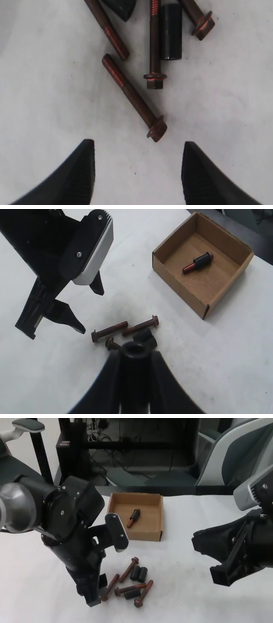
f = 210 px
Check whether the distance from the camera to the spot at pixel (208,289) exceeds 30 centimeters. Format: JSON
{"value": true}
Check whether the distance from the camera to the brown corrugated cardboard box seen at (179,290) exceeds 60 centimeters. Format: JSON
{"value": false}
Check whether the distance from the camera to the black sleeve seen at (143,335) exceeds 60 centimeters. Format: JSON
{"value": false}
